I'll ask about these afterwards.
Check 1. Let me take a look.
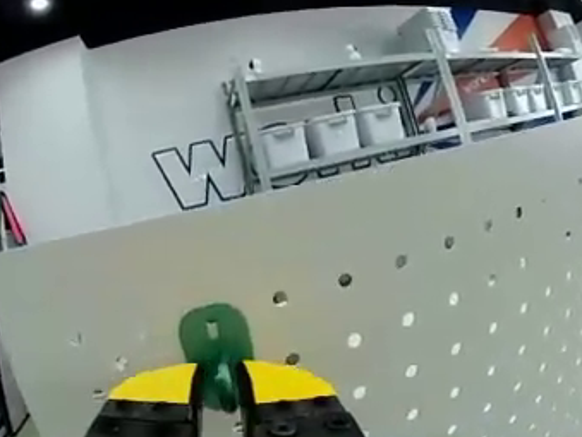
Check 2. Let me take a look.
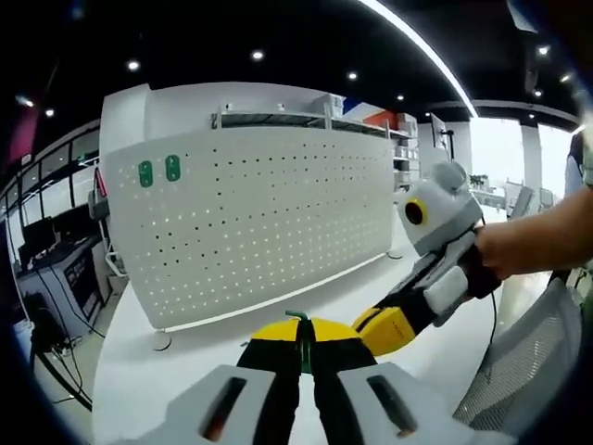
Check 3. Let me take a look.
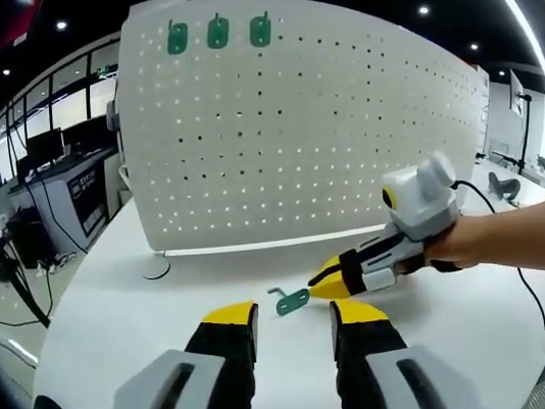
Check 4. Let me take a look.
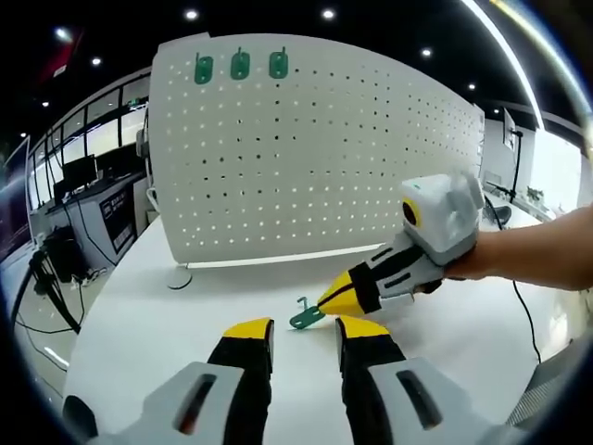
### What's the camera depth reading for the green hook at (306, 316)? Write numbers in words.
Eight inches.

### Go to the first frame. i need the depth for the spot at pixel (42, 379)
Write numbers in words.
Four inches.

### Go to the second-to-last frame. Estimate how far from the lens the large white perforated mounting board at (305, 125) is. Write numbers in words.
Eleven inches.

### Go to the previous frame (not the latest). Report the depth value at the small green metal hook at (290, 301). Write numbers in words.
Nine inches.

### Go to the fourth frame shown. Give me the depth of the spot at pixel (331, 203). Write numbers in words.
Twelve inches.

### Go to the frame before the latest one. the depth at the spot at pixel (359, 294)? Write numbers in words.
Nine inches.

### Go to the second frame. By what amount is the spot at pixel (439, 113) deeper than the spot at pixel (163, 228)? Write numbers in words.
One hundred thirty-three inches.

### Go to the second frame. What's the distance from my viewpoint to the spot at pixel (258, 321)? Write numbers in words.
Fourteen inches.

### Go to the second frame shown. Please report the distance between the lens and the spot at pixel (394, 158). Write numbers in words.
One hundred thirty-eight inches.

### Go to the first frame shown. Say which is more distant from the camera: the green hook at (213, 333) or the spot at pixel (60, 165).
The spot at pixel (60, 165).

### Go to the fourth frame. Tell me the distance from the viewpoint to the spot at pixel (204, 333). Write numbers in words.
Eight inches.

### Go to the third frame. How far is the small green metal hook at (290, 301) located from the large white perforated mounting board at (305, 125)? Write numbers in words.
Nine inches.

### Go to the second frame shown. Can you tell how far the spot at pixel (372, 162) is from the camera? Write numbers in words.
Nineteen inches.

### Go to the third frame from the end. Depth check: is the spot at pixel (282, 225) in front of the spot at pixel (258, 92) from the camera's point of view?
Yes.

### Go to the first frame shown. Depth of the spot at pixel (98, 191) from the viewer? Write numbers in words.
Eighty inches.

